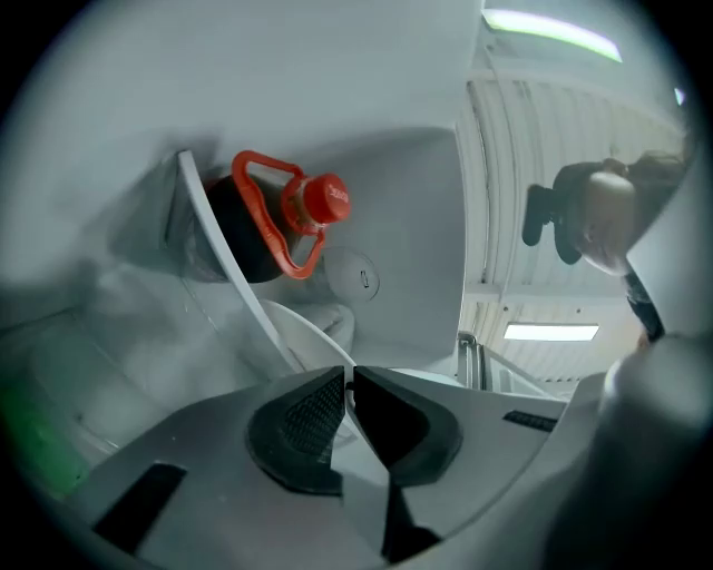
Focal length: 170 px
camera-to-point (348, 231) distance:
27.6 cm
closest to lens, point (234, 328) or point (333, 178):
Point (333, 178)
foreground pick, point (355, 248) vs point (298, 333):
Point (298, 333)
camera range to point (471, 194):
117.2 cm
